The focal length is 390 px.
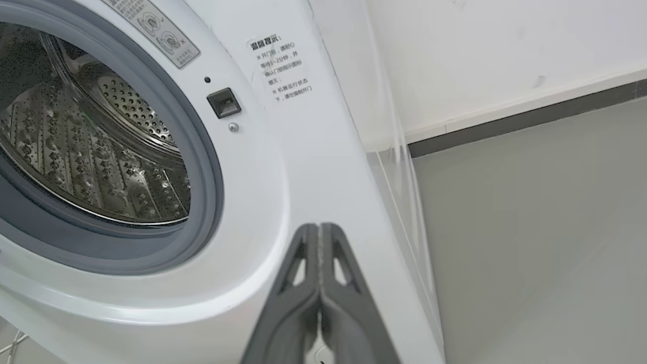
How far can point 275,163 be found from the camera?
13.96 inches

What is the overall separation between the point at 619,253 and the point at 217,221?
2.028 ft

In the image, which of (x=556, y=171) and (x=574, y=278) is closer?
(x=574, y=278)

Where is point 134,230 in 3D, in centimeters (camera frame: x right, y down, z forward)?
(-27.2, 7.0, 54.4)

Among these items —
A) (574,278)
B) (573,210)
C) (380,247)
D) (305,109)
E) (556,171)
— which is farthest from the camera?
(556,171)

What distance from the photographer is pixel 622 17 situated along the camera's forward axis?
777mm

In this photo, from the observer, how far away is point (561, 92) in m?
0.872

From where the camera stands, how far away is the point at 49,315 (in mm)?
534

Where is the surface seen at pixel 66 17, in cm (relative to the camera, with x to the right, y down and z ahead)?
(-19.8, -12.7, 29.7)

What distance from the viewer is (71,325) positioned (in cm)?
54.5

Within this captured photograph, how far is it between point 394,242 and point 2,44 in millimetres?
581

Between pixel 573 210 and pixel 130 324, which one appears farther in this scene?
pixel 573 210

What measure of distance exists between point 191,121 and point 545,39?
2.571 ft

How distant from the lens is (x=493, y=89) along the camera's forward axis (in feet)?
2.951

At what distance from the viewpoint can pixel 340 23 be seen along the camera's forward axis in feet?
1.223

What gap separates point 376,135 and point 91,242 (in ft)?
1.323

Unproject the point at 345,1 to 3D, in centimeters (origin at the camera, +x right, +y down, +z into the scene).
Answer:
(2.5, -20.7, 45.8)

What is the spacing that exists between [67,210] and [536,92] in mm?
945

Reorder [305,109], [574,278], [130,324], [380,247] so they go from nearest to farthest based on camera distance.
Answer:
[305,109] < [380,247] < [130,324] < [574,278]

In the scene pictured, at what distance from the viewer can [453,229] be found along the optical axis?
78.5 cm

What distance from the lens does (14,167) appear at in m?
0.504

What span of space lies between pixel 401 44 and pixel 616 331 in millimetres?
659
